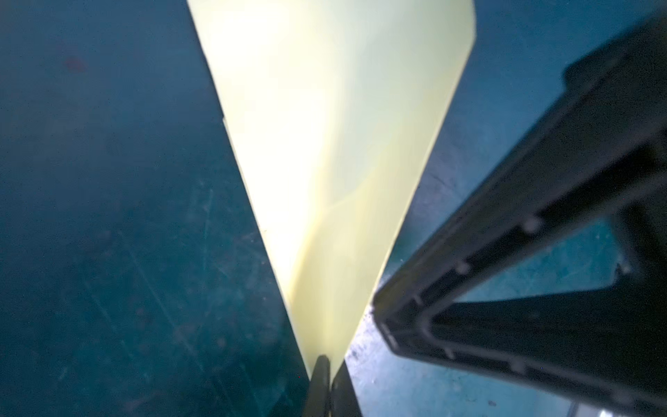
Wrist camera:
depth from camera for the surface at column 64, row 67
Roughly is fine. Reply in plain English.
It's about 9 cm away.
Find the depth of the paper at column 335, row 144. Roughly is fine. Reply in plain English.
The depth is 11 cm.
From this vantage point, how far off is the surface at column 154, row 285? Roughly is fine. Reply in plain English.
Roughly 9 cm from the viewpoint.
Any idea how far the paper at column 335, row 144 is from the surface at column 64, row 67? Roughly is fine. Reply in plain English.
They're about 11 cm apart.
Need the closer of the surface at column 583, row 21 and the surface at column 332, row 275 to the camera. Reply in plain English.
The surface at column 332, row 275, it seems.
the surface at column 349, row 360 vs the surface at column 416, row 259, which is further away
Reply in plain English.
The surface at column 349, row 360 is the more distant one.
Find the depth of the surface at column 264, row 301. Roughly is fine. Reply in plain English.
10 cm from the camera.
